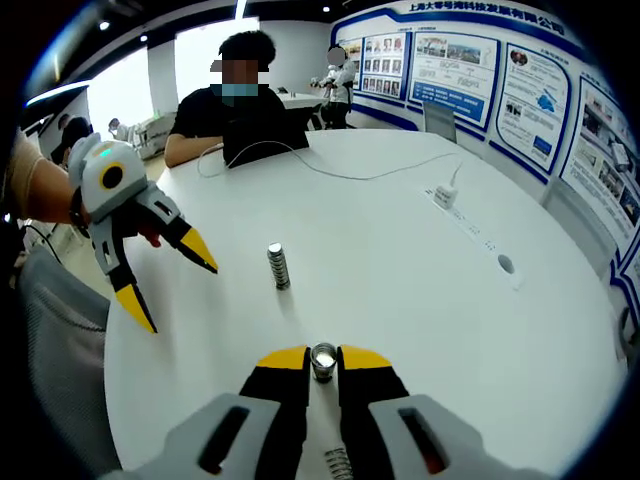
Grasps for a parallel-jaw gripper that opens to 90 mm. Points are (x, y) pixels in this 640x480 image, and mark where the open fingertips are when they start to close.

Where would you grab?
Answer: [[260, 273], [297, 266]]

